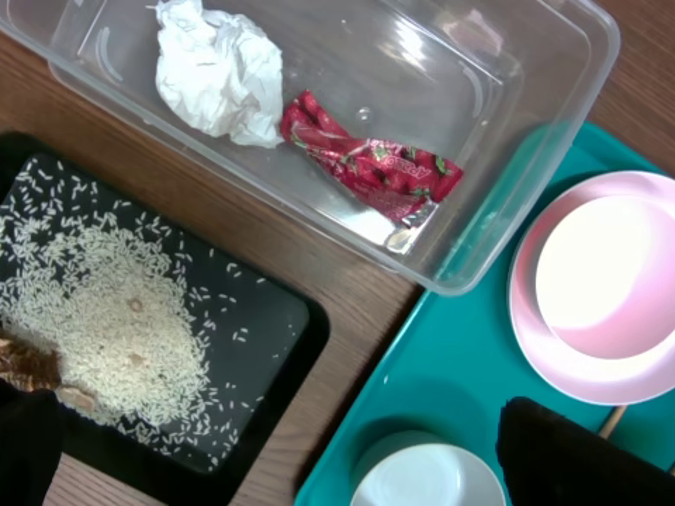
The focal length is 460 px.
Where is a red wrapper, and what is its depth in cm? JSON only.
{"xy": [398, 176], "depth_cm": 31.2}
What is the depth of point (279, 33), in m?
0.342
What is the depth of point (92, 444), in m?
0.349
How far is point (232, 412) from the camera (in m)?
0.367
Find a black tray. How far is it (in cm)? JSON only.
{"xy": [267, 366], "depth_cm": 36.5}
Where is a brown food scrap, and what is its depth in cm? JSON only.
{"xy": [26, 366], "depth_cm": 32.9}
